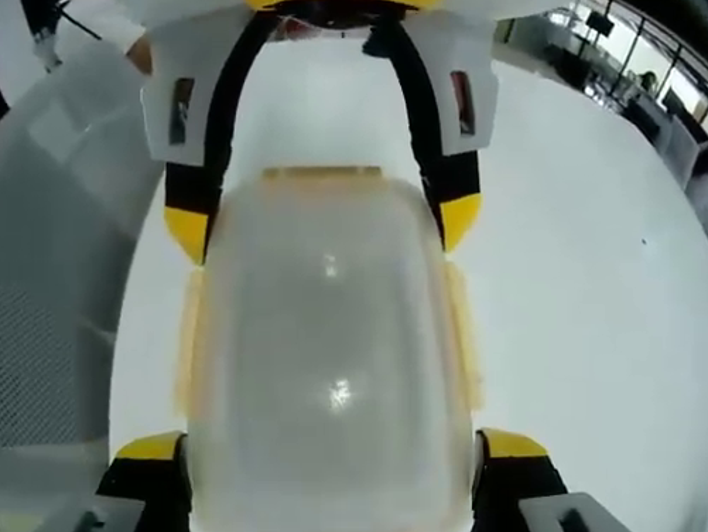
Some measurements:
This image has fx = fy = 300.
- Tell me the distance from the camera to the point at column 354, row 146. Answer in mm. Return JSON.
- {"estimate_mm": 284}
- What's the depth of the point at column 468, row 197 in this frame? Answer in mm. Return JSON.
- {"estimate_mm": 130}
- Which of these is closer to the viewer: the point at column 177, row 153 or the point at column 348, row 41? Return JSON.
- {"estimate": "point at column 177, row 153"}
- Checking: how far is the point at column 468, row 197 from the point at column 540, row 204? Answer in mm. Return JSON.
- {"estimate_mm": 206}
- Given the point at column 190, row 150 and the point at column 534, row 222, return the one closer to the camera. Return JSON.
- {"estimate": "point at column 190, row 150"}
